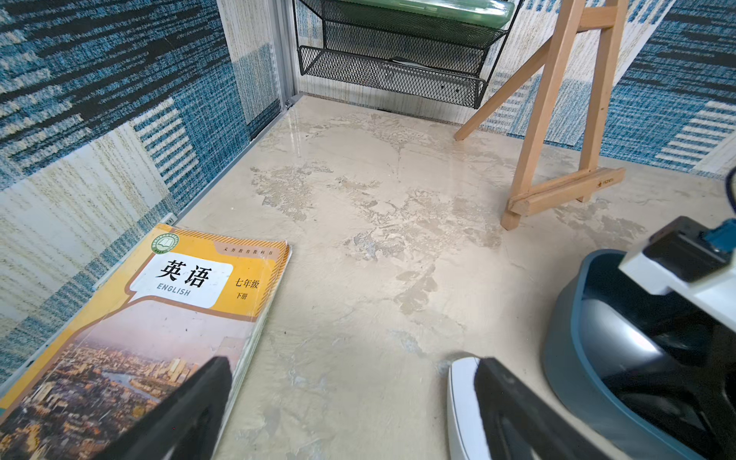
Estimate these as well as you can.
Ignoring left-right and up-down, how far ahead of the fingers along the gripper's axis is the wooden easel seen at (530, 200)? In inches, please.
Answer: 8.9
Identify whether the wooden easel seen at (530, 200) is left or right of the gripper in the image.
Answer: right
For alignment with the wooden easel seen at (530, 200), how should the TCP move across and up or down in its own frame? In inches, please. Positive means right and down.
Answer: 8.3, 1.1
